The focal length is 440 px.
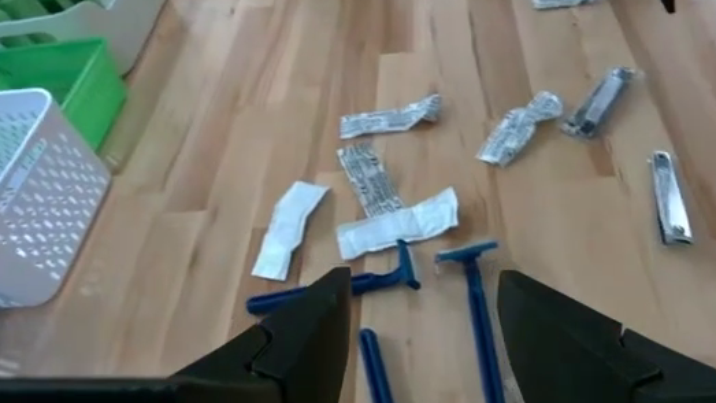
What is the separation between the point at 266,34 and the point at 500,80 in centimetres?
25.9

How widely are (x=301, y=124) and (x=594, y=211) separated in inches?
9.69

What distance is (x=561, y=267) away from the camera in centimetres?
26.9

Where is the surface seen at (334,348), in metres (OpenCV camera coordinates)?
(-0.004, 0.029, 0.087)

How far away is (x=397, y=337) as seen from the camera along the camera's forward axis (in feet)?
0.869

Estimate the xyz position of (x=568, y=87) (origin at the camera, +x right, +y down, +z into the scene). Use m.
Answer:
(0.175, -0.095, 0.359)

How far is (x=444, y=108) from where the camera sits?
37.2cm

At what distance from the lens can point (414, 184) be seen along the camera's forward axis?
33.2 centimetres

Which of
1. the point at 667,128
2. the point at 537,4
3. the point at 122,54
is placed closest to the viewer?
the point at 667,128

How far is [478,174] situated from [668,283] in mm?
140

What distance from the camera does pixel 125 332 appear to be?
1.006ft

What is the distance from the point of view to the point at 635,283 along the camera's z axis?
253 mm

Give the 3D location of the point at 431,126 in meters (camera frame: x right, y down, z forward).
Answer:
(0.061, -0.061, 0.363)

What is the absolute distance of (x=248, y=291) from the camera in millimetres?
306

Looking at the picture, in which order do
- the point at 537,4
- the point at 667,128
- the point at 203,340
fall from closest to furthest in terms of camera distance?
the point at 203,340 < the point at 667,128 < the point at 537,4

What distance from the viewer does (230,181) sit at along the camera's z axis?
37.2cm

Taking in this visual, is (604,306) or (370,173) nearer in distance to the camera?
(604,306)

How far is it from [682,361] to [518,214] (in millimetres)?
247

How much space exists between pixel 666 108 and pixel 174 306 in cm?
39.0

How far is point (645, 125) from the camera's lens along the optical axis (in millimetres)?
320

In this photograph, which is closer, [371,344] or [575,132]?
[371,344]

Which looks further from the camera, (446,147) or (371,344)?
(446,147)

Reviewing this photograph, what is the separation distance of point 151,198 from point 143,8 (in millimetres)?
273
